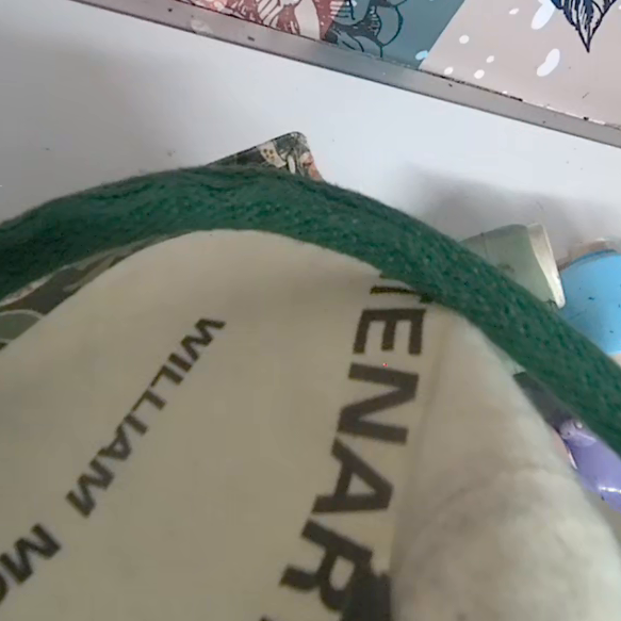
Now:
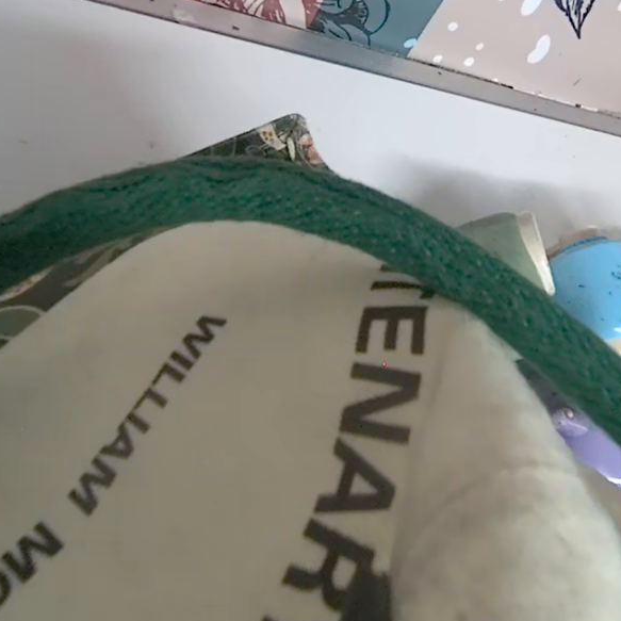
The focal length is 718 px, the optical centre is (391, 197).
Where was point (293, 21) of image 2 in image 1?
[307, 32]
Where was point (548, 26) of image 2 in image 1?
[557, 40]
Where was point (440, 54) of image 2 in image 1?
[451, 67]
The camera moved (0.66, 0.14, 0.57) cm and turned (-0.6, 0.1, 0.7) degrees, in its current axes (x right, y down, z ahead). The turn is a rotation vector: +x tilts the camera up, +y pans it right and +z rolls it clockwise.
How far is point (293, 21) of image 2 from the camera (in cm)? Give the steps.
In image 1: (307, 32)
Lens distortion: small, but non-square pixels can throw off triangulation
Estimated depth ≈ 51.0 cm
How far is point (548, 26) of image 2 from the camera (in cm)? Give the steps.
In image 1: (557, 40)
Lens distortion: small, but non-square pixels can throw off triangulation
Estimated depth ≈ 58.1 cm
